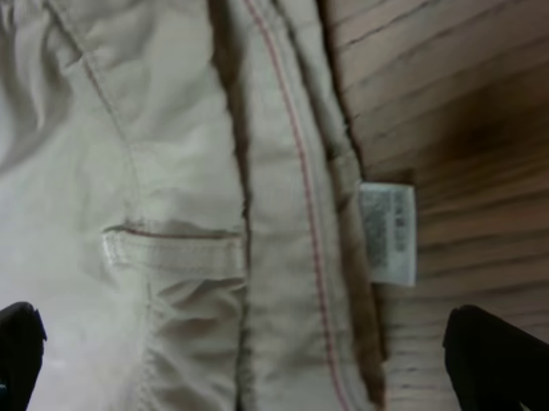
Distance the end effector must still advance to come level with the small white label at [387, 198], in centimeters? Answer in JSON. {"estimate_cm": 5.4}
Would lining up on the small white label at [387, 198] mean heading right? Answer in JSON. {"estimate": true}
